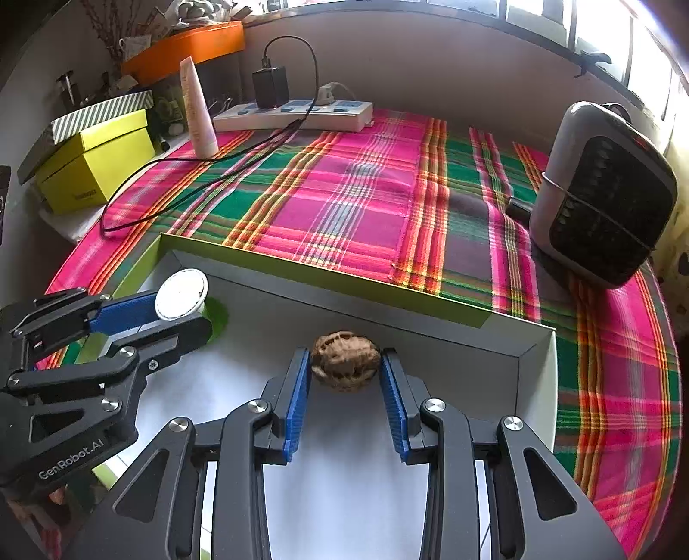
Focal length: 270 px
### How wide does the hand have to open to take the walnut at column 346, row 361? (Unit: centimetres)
about 3.0 cm

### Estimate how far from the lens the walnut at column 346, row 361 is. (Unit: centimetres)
about 10.5 cm

